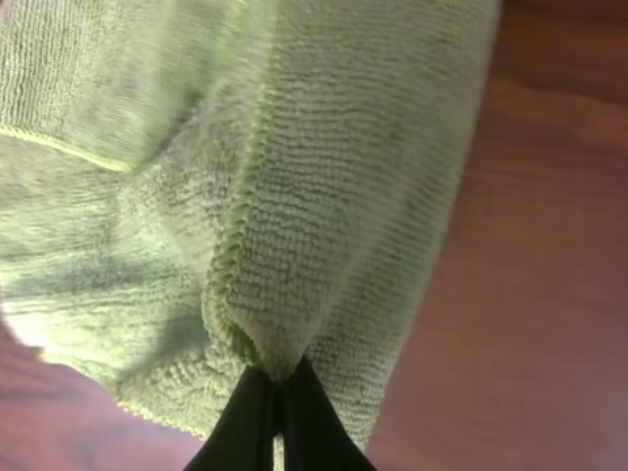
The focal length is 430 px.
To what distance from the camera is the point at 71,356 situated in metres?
0.215

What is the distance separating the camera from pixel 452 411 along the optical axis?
22.2cm

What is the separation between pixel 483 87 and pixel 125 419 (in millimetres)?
250

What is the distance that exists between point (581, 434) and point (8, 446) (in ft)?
1.067

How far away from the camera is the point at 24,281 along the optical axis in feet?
0.671

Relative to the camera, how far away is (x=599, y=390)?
21.5 centimetres

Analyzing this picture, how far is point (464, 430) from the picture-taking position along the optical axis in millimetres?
225

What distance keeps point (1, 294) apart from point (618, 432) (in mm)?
317

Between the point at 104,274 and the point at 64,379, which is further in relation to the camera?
the point at 64,379

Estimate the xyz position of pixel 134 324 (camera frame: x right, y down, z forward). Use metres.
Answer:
(-0.086, 0.043, 0.196)

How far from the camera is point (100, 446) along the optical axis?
24.2 cm

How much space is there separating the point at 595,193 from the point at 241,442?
0.612 feet

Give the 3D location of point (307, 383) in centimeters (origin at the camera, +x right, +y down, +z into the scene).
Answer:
(-0.1, 2.8, 8.0)

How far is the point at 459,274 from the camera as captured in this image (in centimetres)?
20.2

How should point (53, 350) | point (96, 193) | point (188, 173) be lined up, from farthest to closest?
point (53, 350), point (96, 193), point (188, 173)

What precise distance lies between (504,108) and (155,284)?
169mm

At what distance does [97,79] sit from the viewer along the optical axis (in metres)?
0.181

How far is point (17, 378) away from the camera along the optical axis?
23.2cm

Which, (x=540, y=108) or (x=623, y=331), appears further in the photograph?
(x=623, y=331)

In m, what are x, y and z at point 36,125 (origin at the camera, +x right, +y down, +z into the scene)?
(-0.130, -0.052, 0.185)

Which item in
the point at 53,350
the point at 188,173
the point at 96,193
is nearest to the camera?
the point at 188,173

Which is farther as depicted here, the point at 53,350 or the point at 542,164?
the point at 53,350

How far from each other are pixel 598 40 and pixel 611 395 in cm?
16.0
